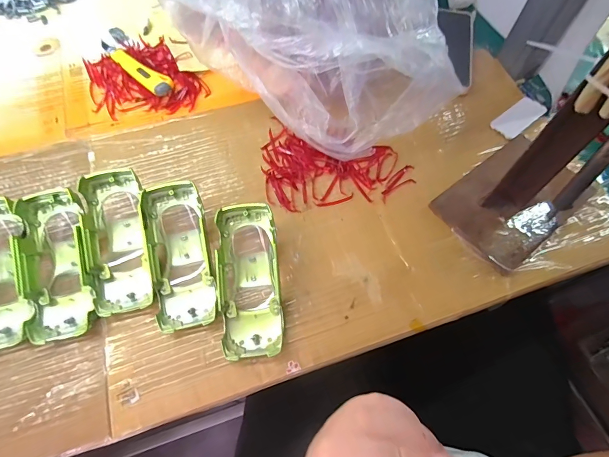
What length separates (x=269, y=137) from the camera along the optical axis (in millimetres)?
404

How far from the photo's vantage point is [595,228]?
1.167ft

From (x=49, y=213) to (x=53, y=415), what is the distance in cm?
17.8

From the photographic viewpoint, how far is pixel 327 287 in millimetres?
327

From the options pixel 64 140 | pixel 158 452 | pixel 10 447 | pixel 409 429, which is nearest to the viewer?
pixel 409 429

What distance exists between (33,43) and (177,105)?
9.71 inches

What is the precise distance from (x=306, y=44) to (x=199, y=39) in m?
0.144

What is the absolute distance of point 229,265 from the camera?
0.326m

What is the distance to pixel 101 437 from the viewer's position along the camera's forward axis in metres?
0.276

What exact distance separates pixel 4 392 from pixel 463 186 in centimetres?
46.2

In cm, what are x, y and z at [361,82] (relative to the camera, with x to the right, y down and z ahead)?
(5.3, -13.4, 31.8)

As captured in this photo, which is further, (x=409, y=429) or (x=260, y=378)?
(x=260, y=378)

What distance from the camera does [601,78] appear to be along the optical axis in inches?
8.25

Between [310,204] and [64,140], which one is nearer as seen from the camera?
[310,204]

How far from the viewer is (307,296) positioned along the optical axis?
1.059 feet

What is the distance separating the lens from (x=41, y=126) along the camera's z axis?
1.359ft

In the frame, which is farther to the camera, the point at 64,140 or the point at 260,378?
the point at 64,140

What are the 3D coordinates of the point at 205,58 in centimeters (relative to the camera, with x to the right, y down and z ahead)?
(-10.7, -18.4, 37.9)

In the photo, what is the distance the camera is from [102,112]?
423 mm

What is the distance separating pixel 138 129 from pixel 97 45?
166 millimetres

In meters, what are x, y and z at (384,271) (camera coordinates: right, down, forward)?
(0.077, 0.042, 0.334)

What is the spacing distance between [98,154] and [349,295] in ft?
1.045

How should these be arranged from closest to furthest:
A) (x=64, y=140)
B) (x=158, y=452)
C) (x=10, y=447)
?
(x=10, y=447)
(x=64, y=140)
(x=158, y=452)
